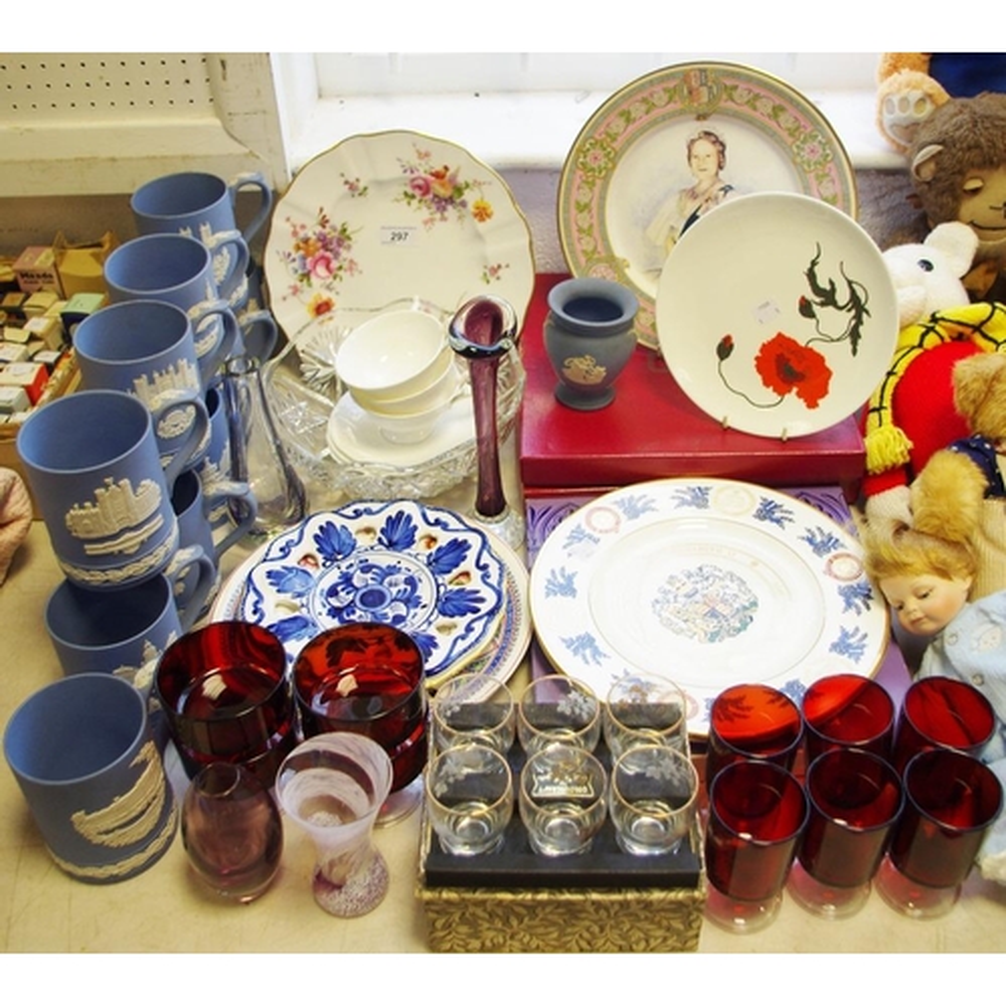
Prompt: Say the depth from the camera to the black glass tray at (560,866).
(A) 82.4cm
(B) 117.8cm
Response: (B)

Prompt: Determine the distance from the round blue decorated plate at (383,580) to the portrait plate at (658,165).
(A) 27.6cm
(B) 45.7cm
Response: (B)

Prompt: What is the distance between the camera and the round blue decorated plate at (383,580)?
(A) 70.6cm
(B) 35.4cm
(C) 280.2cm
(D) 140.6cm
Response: (D)

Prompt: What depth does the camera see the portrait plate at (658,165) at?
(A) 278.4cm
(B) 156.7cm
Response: (B)

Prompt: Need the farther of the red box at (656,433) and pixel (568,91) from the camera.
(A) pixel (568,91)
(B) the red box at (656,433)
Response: (A)

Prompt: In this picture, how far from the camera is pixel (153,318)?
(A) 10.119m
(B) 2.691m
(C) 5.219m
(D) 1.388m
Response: (D)

